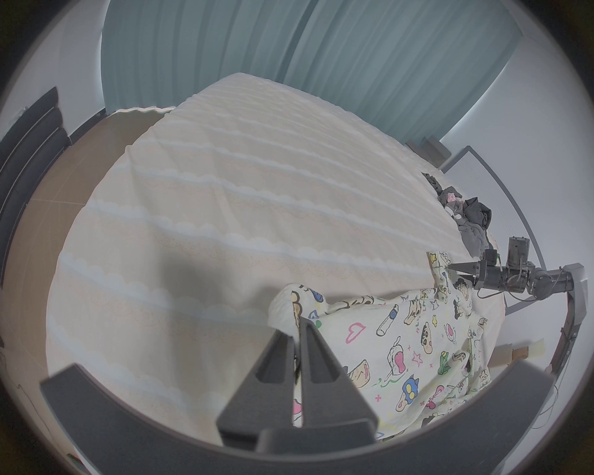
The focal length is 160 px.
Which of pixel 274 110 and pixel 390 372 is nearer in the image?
pixel 390 372

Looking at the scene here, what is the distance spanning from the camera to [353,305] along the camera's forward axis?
12.3 centimetres

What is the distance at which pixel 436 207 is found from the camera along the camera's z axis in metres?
0.536

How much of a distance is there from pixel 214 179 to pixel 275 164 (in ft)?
0.351

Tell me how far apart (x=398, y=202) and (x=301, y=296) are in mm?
403

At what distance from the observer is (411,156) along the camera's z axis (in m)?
0.870

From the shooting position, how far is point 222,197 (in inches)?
7.32

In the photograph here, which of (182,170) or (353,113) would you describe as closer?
(182,170)

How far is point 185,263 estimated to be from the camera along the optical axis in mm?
134

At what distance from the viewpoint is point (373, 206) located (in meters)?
0.304

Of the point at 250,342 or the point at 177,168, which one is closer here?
the point at 250,342

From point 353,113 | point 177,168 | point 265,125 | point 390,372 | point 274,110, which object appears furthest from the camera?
point 353,113

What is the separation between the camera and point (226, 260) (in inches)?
5.96

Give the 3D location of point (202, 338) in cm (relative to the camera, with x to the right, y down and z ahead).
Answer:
(-7.9, 8.4, 10.8)

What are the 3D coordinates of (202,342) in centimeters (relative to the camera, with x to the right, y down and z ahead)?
(-7.9, 8.7, 10.7)

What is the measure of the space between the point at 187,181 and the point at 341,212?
0.756 feet

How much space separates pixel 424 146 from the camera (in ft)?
4.509

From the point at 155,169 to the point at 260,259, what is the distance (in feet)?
0.655

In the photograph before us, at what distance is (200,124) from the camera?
25.2cm

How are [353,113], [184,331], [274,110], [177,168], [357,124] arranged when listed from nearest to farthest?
[184,331], [177,168], [274,110], [357,124], [353,113]

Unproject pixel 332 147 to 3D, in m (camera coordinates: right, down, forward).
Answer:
(0.092, -0.236, 0.380)

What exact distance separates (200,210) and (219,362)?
6.11 inches

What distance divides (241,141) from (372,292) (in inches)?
13.11
